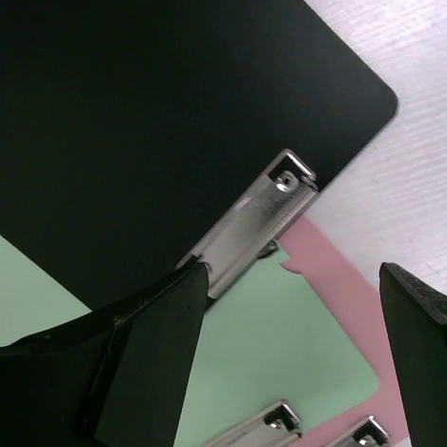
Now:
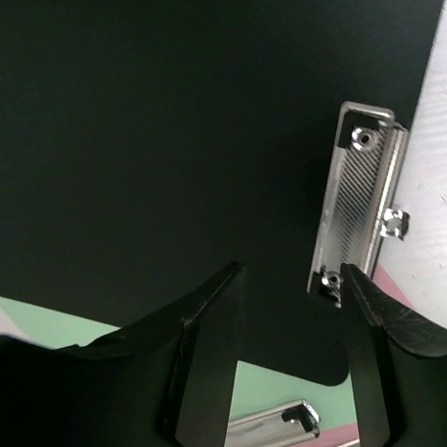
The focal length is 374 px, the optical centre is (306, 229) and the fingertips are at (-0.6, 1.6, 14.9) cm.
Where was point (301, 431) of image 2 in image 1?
[284, 434]
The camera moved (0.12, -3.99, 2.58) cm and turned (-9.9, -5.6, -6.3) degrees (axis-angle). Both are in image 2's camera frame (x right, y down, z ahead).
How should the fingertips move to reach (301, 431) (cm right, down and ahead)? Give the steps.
Match in image 1: (284, 434)
Lens distortion: small
Corrected for the turn = (284, 434) rotated by (9.9, 5.6, 6.3) degrees = (304, 355)
Shift in y = 355 - 431 = -76 px
Pixels from centre = 355 - 229 = 126 px
Depth = (focal length * move down - pixels from centre * move ahead) / shift = (374 * (-3.99) - 126 * 2.58) / (-76) = (-1492.26 - 325.08) / (-76) = -1817.34 / (-76) = 23.9 cm
Right of the camera = (x - centre x) * depth / focal length = (301 - 306) * 23.9 / 374 = -0.3 cm
Down from the camera = (y - centre y) * depth / focal length = (431 - 229) * 23.9 / 374 = 12.9 cm
From the fingertips = (right, down, depth) - fingertips = (-0.3, 12.9, 23.9) - (-0.6, 1.6, 14.9) = (0.3, 11.3, 9.0) cm
Would the fingertips close on that exact spot? no
